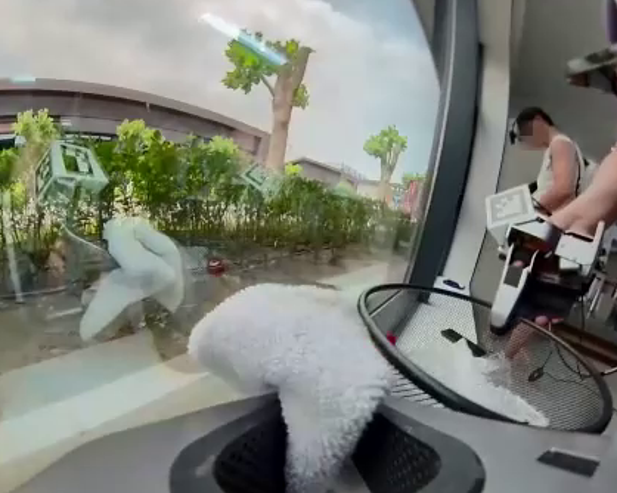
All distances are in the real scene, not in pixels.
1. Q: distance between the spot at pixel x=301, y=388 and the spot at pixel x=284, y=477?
Approx. 5.4 cm.
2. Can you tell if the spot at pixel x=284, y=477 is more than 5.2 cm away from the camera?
Yes.
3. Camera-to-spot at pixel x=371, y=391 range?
Approx. 7.1 cm.
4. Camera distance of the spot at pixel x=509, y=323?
Approx. 19.3 cm.
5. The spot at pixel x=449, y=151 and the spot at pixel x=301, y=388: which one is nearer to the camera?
The spot at pixel x=301, y=388.
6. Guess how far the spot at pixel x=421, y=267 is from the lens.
Approx. 88.7 cm.
